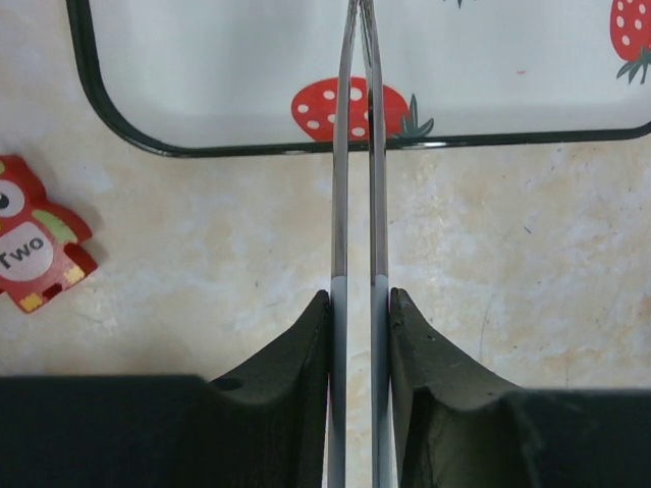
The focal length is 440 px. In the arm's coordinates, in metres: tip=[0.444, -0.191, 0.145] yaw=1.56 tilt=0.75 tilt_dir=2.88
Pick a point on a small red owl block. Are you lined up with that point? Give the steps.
Small red owl block: at (13, 233)
Where the gripper would land, going straight down: (315, 246)
Offset right in the image ≈ -0.150 m
Offset up in the image ≈ 0.013 m
Image right, in the arm's axes = (cos(yaw), sin(yaw)) = (cos(1.56), sin(1.56)) = (0.011, 1.000)
Image up, in the arm's axes = (-sin(yaw), cos(yaw)) = (-1.000, 0.011)
Move = offset right * image right + offset up * image up = -0.150 * (0.011, 1.000) + 0.013 * (-1.000, 0.011) = (-0.015, -0.150) m
New position = tip + move = (0.444, -0.191) + (-0.015, -0.150) = (0.429, -0.341) m
Distance to move = sqrt((-0.015)^2 + (-0.150)^2) = 0.151 m
Lined up (within 0.02 m)? 0.151 >= 0.02, so no
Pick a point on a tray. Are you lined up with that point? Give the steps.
Tray: at (209, 70)
Where the gripper would land, going straight down: (315, 246)
Offset right in the image ≈ -0.057 m
Offset up in the image ≈ 0.096 m
Image right, in the arm's axes = (cos(yaw), sin(yaw)) = (cos(1.56), sin(1.56)) = (0.011, 1.000)
Image up, in the arm's axes = (-sin(yaw), cos(yaw)) = (-1.000, 0.011)
Move = offset right * image right + offset up * image up = -0.057 * (0.011, 1.000) + 0.096 * (-1.000, 0.011) = (-0.097, -0.056) m
New position = tip + move = (0.444, -0.191) + (-0.097, -0.056) = (0.347, -0.247) m
Distance to move = sqrt((-0.097)^2 + (-0.056)^2) = 0.112 m
Lined up (within 0.02 m)? 0.112 >= 0.02, so no
